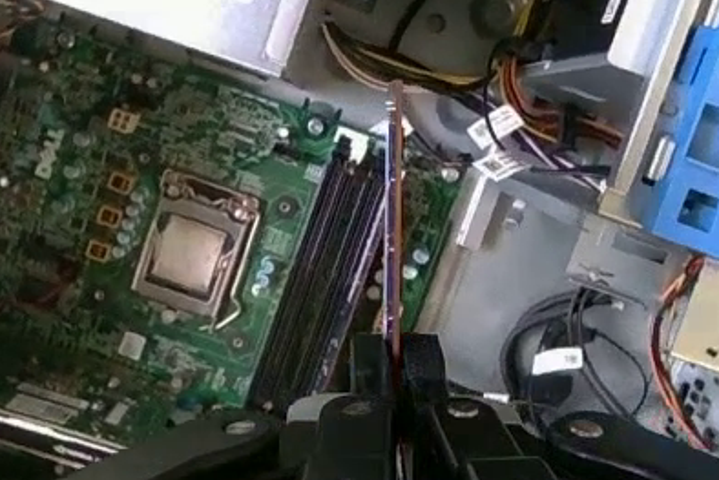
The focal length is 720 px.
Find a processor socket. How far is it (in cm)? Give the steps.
Pixel: (205, 221)
Endpoints: (177, 309), (214, 183)
Size in the image = sqrt((214 - 177)^2 + (309 - 183)^2) = 131 px
Actual size ≈ 6.7 cm
Distance from the camera = focal length * actual size / size in the image = 720 * 6.7 / 131 = 36.8 cm
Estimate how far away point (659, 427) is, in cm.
38.4
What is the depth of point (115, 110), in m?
0.353
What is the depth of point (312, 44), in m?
0.370
